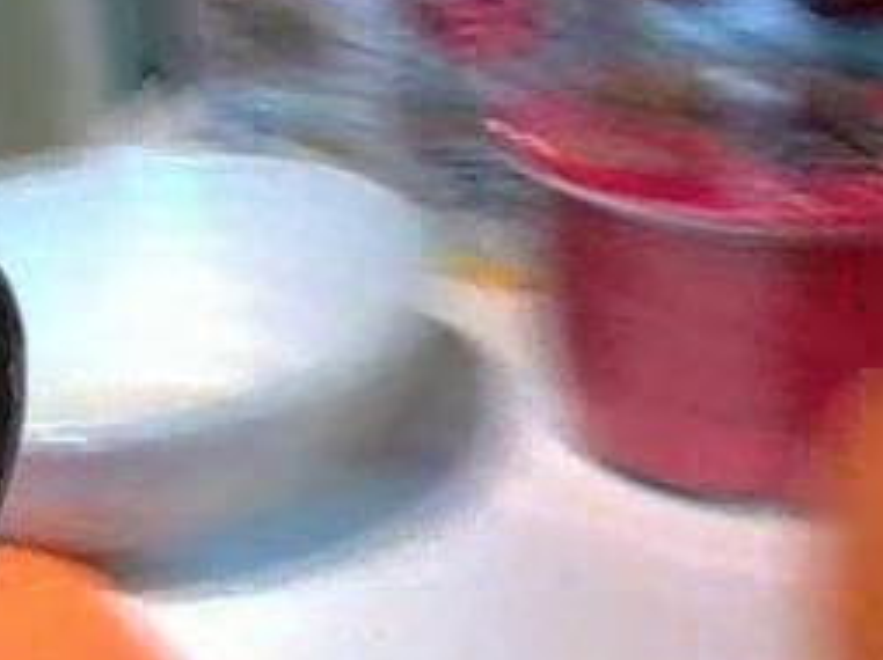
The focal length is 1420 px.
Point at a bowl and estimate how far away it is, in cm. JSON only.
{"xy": [220, 303], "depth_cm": 38.9}
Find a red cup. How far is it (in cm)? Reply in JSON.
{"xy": [731, 286], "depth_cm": 31.4}
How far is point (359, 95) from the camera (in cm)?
44.6
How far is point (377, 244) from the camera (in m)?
0.362
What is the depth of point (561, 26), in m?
0.426
